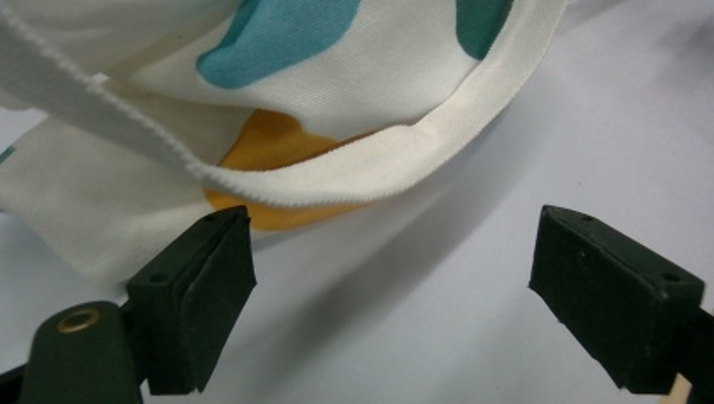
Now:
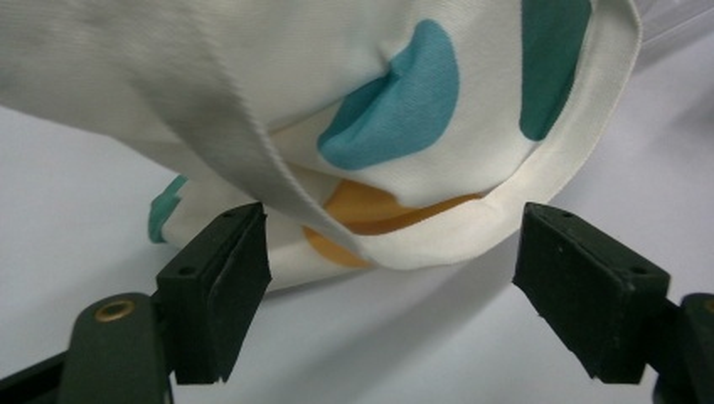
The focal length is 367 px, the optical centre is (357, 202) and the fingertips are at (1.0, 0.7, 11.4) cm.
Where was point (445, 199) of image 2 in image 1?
[369, 129]
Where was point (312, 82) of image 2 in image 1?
out of view
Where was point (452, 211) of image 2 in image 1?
[371, 138]
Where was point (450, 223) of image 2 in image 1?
[368, 152]
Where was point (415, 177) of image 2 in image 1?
[320, 91]
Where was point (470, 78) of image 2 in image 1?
out of view
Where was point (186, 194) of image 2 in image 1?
[25, 143]
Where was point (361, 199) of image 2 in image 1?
[265, 135]
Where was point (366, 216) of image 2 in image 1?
[272, 157]
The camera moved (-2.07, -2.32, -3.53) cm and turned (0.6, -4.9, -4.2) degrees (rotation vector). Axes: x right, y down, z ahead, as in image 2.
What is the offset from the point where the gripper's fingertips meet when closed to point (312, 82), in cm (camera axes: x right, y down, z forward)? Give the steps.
Match in image 1: out of view, so can't triangulate
Estimated depth ≈ 11.4 cm
Right of the camera = (x - centre x) × depth / focal length = (312 - 357) × 11.4 / 367 = -1.4 cm
Down from the camera = (y - centre y) × depth / focal length = (82 - 202) × 11.4 / 367 = -3.7 cm
From the fingertips = (right, down, depth) - fingertips = (-1.4, -3.7, 11.4) - (1.0, 0.7, 11.4) = (-2.4, -4.4, 0.0) cm
Between the fingers? no
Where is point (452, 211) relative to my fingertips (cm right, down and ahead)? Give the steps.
Match in image 1: (371, 138)
Lens distortion: small
With the camera's turn undone = (371, 138) rotated by (-0.6, 4.9, 4.2) degrees = (407, 144)
Shift in y = 144 - 211 = -67 px
Pixels from centre = 144 - 202 = -58 px
Depth = (focal length × move down - pixels from centre × move ahead) / shift = (367 × (-2.32) - (-58) × (-3.53)) / (-67) = (-851.44 - 204.74) / (-67) = -1056.18 / (-67) = 15.8 cm
Right of the camera = (x - centre x) × depth / focal length = (452 - 357) × 15.8 / 367 = 4.1 cm
Down from the camera = (y - centre y) × depth / focal length = (211 - 202) × 15.8 / 367 = 0.4 cm
From the fingertips = (right, down, depth) - fingertips = (4.1, 0.4, 15.8) - (1.0, 0.7, 11.4) = (3.1, -0.3, 4.4) cm
Between the fingers? no
